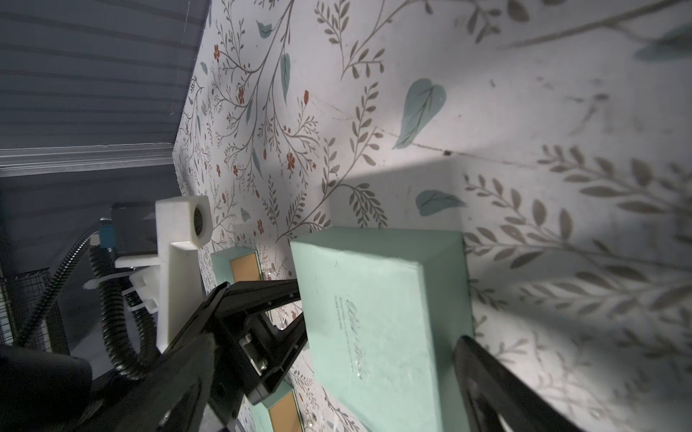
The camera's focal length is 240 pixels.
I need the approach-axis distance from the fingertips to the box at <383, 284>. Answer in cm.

1.3 centimetres

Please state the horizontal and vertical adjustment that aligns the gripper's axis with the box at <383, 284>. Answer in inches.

right by 0.7 inches, then up by 0.8 inches

